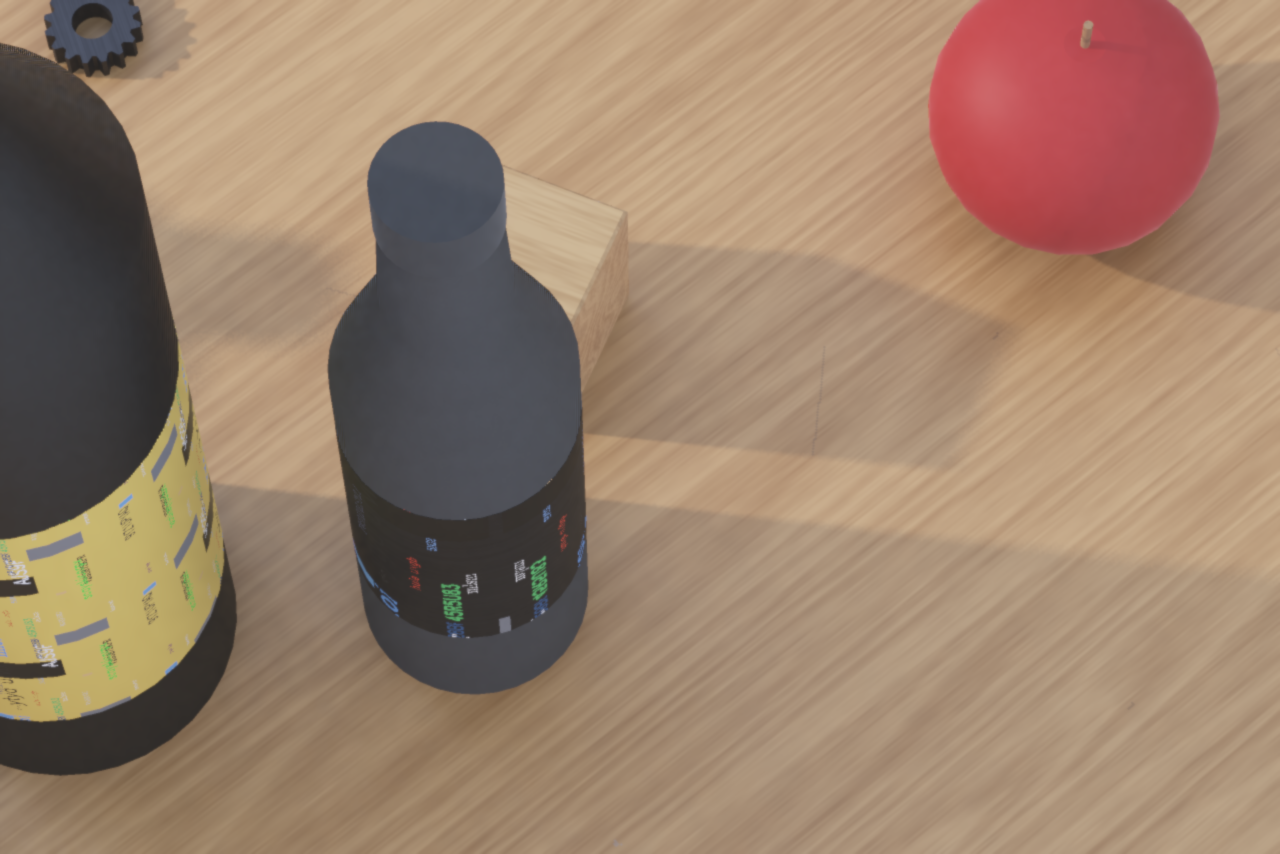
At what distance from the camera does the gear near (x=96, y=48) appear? ~122.4 centimeters
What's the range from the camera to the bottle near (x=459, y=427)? ~101.4 centimeters
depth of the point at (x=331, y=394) ~103.6 centimeters
